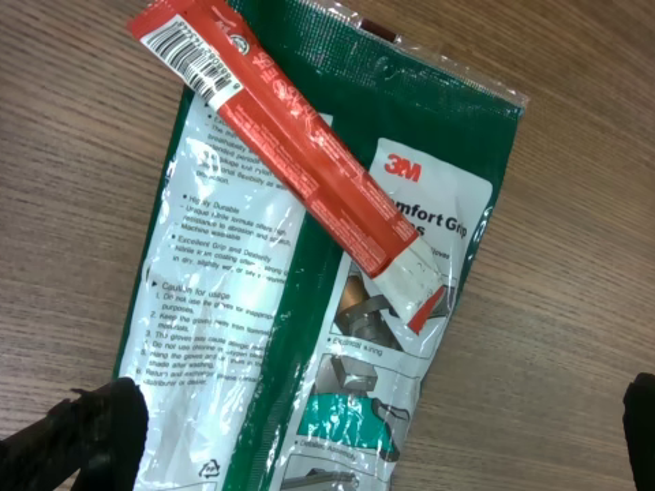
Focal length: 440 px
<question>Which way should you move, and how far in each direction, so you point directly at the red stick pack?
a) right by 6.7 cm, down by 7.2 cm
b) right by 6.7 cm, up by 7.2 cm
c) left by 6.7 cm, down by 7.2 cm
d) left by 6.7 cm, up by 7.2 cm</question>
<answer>d) left by 6.7 cm, up by 7.2 cm</answer>
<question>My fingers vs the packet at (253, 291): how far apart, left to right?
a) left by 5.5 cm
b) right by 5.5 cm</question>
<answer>a) left by 5.5 cm</answer>
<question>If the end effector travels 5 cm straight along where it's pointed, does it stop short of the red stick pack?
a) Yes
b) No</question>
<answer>a) Yes</answer>
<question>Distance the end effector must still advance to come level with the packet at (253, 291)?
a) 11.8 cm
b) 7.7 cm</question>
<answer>b) 7.7 cm</answer>
